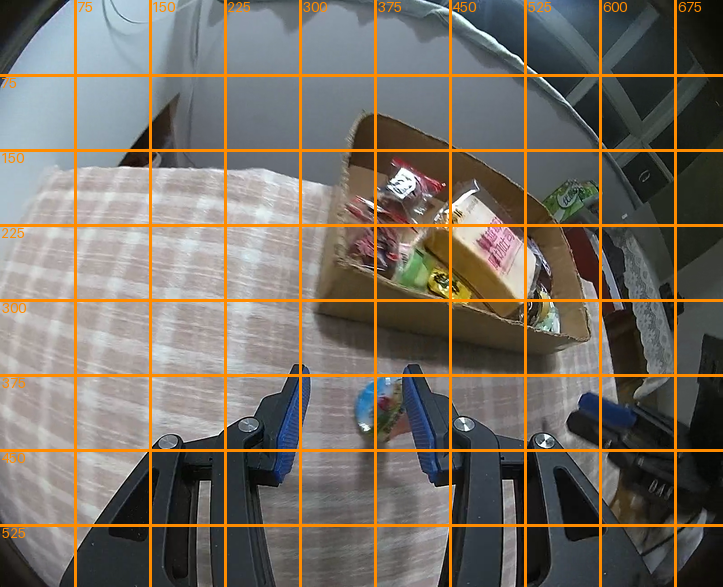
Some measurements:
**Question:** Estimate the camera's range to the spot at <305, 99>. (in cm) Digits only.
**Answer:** 48.7

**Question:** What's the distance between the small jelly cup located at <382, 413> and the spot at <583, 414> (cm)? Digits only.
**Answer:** 14.3

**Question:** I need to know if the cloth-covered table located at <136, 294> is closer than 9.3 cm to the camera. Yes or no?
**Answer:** no

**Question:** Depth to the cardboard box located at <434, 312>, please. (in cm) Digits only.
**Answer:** 15.4

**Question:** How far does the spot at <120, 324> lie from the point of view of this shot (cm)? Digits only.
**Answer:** 13.0

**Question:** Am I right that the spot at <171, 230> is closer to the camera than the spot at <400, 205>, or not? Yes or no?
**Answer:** yes

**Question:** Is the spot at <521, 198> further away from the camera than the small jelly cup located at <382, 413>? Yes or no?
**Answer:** yes

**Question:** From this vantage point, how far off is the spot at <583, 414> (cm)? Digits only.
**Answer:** 13.2

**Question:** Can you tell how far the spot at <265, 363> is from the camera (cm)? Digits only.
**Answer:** 15.8

